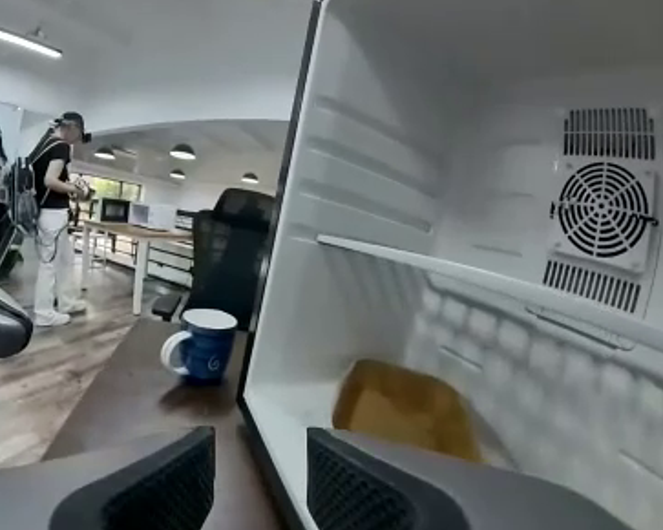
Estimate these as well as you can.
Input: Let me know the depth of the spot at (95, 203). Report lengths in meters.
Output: 1.903m from the camera.
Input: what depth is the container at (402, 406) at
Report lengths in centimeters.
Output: Around 28.8cm.
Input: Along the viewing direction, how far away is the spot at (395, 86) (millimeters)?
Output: The depth is 280mm.
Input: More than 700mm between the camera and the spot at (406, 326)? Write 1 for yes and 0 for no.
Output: 0
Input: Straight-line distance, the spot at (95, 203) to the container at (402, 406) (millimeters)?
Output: Roughly 2819mm in a straight line.
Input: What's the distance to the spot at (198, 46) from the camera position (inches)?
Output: About 94.9in from the camera.
